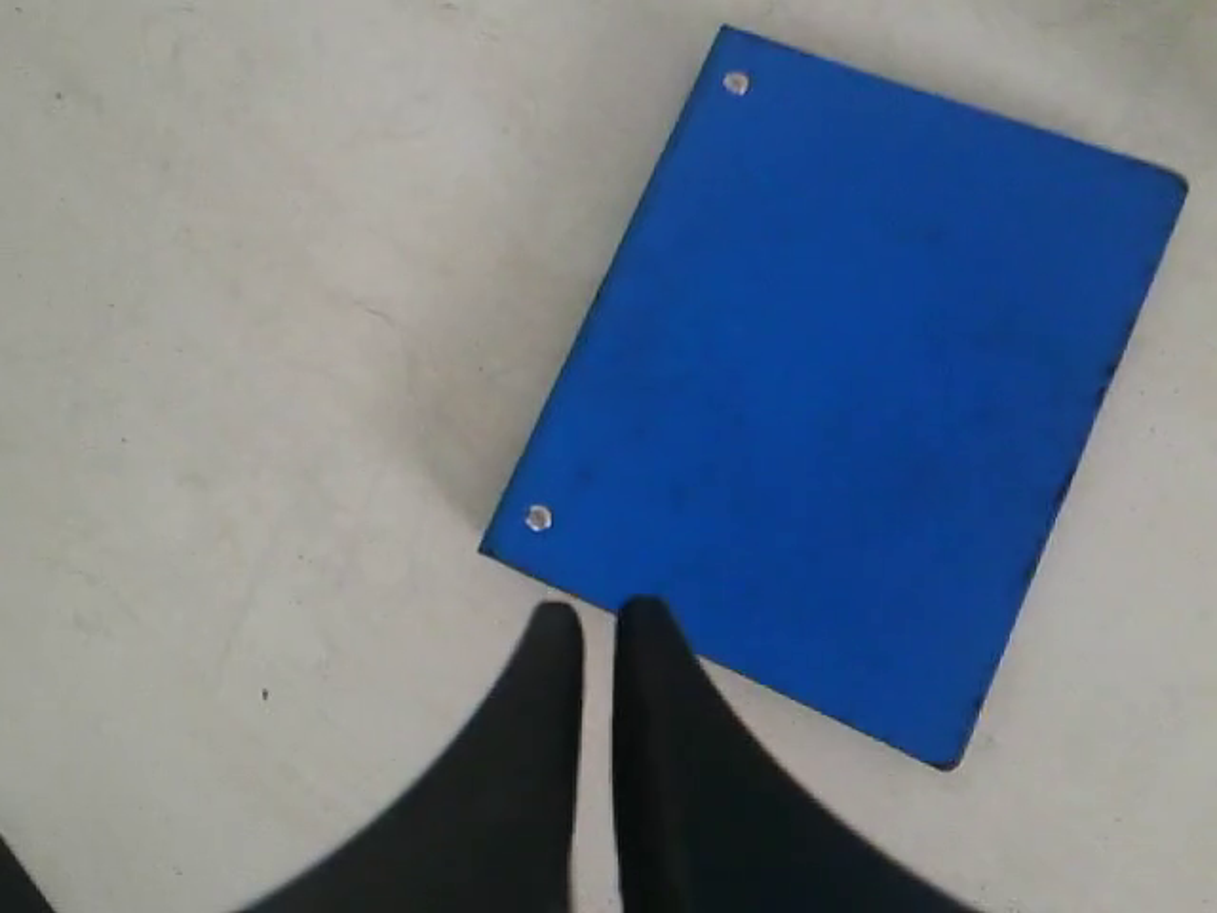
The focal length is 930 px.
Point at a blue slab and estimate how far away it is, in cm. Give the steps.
Location: (812, 428)
Edges: (717, 660), (949, 101)
Size in the image = sqrt((949 - 717)^2 + (660 - 101)^2) = 605 px
Real size: about 18.8 cm
Distance from the camera = focal length * real size / size in the image = 930 * 18.8 / 605 = 28.9 cm
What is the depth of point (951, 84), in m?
0.319
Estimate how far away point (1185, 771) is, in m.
0.265
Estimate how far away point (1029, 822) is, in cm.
27.0
